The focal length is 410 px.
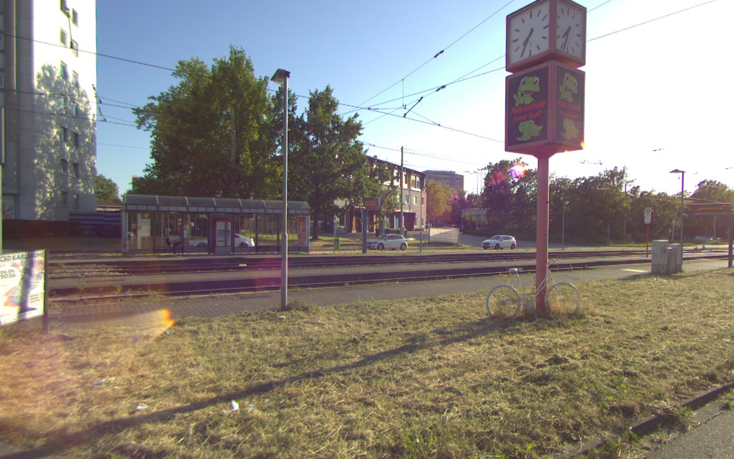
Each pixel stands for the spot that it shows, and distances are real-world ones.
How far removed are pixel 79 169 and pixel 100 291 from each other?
41115 millimetres

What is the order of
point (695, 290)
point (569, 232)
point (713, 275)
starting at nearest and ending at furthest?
point (695, 290) < point (713, 275) < point (569, 232)

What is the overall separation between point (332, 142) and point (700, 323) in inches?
1493

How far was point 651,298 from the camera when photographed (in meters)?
9.35

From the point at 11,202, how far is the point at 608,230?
85686 mm

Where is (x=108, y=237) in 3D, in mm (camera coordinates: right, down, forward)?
(-19392, 613, 31062)

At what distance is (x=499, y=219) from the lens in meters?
72.2

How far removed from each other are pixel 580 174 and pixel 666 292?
2964 inches

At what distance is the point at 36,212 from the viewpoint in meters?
34.9

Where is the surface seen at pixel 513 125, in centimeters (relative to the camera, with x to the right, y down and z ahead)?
(265, -180, 733)

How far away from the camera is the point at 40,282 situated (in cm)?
580

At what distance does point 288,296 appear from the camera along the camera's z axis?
30.3ft

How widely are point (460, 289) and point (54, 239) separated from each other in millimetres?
30545

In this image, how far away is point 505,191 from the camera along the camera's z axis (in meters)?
72.6

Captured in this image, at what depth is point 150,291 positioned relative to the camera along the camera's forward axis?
10.6m

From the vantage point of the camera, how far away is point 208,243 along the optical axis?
77.2 feet

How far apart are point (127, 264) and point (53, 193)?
28.3 metres

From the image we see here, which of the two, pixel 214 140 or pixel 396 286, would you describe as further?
pixel 214 140

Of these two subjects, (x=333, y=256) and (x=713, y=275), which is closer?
(x=713, y=275)

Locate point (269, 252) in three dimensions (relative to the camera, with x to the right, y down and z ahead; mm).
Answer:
(-5219, 1168, 21998)

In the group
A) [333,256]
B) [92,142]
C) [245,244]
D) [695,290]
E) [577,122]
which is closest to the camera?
[577,122]

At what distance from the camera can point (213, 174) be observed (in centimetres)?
3476

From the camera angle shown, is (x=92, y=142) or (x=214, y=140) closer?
(x=214, y=140)
